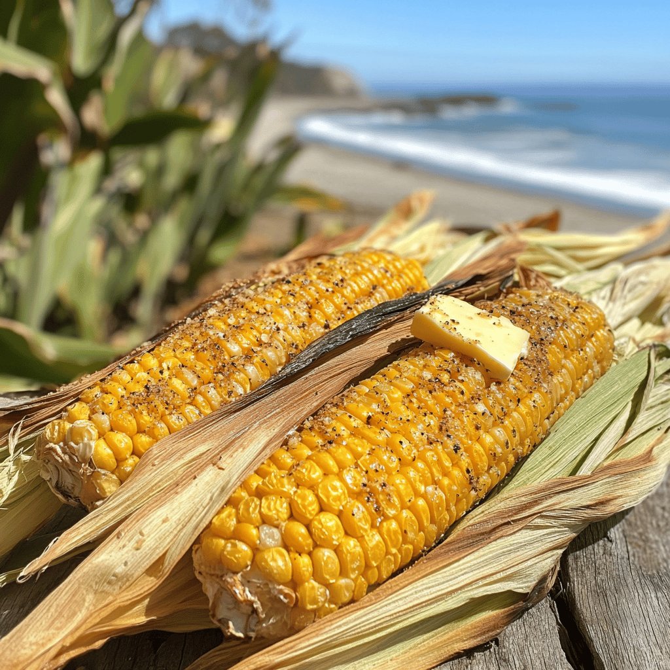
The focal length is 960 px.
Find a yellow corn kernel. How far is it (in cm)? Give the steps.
Position in the image: (351, 557)
Edges: (347, 536), (354, 578)
Size in pixels = sqrt((354 - 347)^2 + (578 - 536)^2) = 43 px
True size ≈ 1.1 cm
Depth = focal length * true size / size in pixels = 960 * 1.1 / 43 = 24.6 cm
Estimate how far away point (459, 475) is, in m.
0.267
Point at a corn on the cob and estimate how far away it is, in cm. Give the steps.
Position in the image: (391, 468)
Edges: (211, 605), (602, 313)
Size in pixels = sqrt((602 - 211)^2 + (605 - 313)^2) = 488 px
True size ≈ 13.3 cm
Depth = focal length * true size / size in pixels = 960 * 13.3 / 488 = 26.2 cm
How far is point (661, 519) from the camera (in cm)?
31.9
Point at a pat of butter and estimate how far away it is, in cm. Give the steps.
Position in the image: (472, 333)
Edges: (417, 311), (523, 354)
Size in pixels = sqrt((523 - 417)^2 + (354 - 311)^2) = 114 px
True size ≈ 3.5 cm
Depth = focal length * true size / size in pixels = 960 * 3.5 / 114 = 29.5 cm
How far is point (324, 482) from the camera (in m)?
0.250
